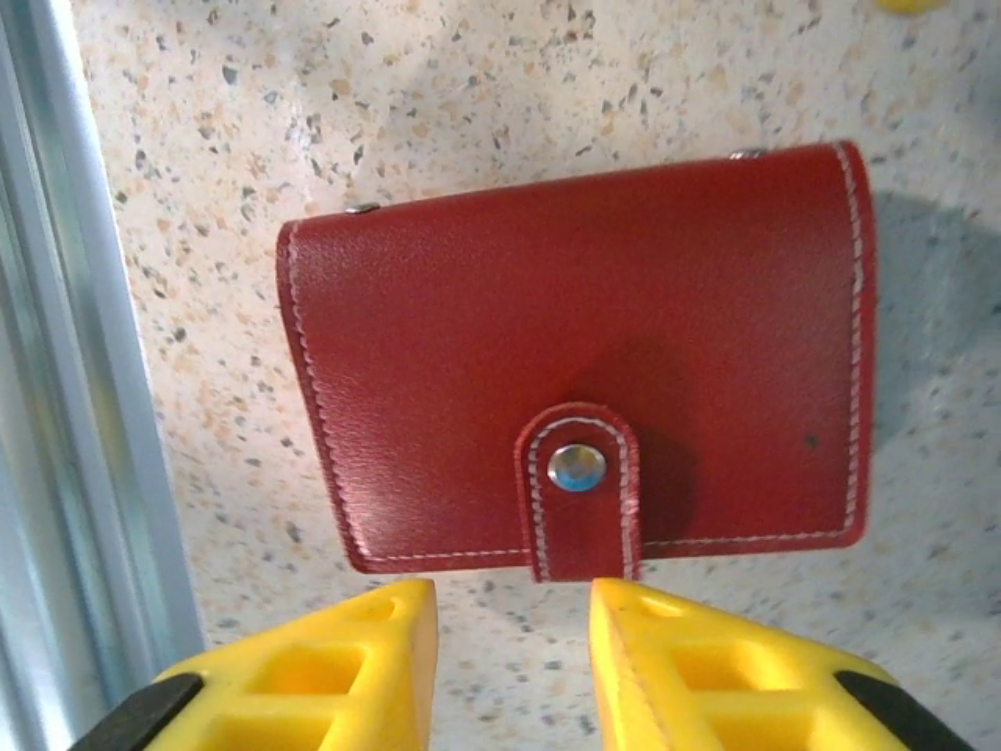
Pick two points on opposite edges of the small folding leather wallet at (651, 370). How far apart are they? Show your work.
Physical size ~ 10.3 cm
Edges: (312, 418), (873, 340)
Size in the image = sqrt((873 - 312)**2 + (418 - 340)**2) = 566 px
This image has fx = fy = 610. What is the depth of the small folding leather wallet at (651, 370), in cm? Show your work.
Depth = focal length * physical size / size in the image = 610 * 10.3 / 566 = 11.1 cm
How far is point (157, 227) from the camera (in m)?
0.138
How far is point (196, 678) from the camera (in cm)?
6.2
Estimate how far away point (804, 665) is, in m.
0.063
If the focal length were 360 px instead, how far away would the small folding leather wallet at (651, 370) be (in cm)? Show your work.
Depth = focal length * physical size / size in the image = 360 * 10.3 / 566 = 6.6 cm
